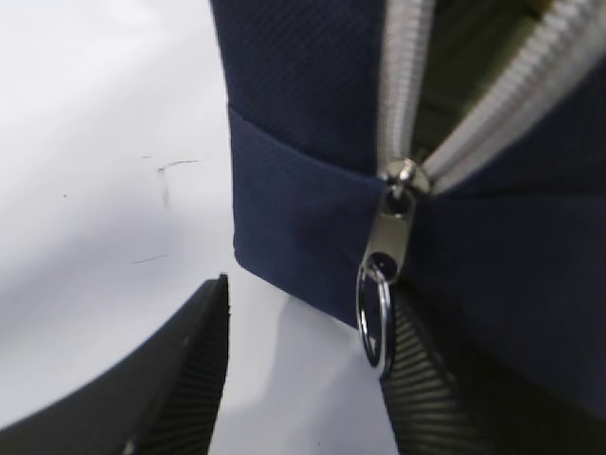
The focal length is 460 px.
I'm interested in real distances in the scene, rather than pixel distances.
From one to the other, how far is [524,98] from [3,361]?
7.63 inches

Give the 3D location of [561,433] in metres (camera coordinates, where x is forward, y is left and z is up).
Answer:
(0.059, -0.032, -0.028)

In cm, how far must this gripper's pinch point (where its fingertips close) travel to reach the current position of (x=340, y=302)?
2.7

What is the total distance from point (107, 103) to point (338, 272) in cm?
22.2

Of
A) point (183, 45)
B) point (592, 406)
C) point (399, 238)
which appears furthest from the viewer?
point (183, 45)

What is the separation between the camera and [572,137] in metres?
0.065

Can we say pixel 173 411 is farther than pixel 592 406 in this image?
No

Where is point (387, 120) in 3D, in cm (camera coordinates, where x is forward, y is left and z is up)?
(7.9, -1.4, 1.5)

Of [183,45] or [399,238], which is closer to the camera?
[399,238]

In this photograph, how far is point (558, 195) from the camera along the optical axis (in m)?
0.079

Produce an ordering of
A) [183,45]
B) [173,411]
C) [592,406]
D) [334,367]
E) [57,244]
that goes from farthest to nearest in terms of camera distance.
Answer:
[183,45] > [57,244] > [334,367] > [592,406] > [173,411]

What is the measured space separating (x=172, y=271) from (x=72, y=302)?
0.040 meters

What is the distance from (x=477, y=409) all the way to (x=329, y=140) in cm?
5.3

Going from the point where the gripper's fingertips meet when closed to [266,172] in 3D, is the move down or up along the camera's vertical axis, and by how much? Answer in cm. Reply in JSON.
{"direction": "up", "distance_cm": 3.4}

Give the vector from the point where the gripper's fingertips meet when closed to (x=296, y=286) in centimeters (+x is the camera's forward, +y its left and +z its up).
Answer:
(3.2, 0.2, 0.0)

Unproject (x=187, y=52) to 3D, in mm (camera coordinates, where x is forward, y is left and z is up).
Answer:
(328, 83, 111)

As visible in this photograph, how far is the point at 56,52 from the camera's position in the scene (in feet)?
1.130

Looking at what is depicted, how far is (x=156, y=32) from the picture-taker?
35.5cm

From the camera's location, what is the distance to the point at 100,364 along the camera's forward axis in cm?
16.9

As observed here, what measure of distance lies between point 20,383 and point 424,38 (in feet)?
0.585

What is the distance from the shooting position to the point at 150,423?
63mm

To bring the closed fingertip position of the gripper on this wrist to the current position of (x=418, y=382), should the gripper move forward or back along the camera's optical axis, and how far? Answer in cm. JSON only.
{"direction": "back", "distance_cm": 3.4}

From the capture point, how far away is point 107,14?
1.266 ft

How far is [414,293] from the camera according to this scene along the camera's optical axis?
10.6 cm

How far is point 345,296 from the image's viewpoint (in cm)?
13.9

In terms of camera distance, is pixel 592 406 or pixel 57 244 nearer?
pixel 592 406

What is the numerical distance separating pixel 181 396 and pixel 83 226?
0.532ft
